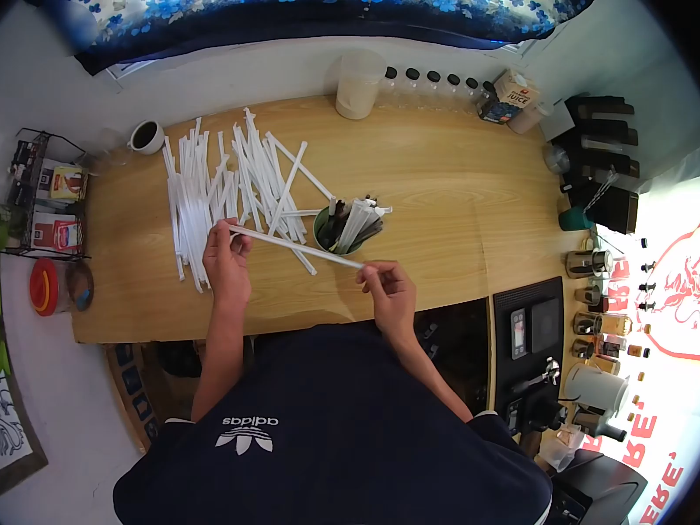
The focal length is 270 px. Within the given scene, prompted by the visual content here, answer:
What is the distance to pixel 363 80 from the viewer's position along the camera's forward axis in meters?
0.461

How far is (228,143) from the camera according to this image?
0.530 metres

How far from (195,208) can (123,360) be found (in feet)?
2.005

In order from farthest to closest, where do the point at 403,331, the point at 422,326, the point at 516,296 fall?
the point at 422,326 → the point at 516,296 → the point at 403,331

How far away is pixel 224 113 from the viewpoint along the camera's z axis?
53.9cm

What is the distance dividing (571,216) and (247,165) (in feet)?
3.067

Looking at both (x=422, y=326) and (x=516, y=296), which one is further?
(x=422, y=326)

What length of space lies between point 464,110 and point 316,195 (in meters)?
0.506

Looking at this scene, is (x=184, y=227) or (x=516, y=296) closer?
(x=184, y=227)

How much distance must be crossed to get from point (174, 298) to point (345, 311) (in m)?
0.384

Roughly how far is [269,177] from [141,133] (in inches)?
14.38

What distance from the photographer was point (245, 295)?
0.393 meters

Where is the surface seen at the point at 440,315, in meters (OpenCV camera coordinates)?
(0.492, 0.284, 1.383)

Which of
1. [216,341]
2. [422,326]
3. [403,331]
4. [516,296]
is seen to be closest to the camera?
[216,341]

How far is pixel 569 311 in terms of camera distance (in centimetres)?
62.8

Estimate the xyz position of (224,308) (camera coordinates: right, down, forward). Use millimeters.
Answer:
(-182, 66, 357)

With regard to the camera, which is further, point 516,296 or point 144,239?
point 516,296

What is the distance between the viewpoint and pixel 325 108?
57.7cm

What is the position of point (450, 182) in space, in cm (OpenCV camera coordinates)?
(24.7, -19.7, 60.6)

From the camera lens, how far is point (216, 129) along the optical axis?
1.751 feet

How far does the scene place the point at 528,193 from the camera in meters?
0.635

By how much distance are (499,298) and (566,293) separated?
306 mm

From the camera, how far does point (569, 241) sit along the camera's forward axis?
0.644 m
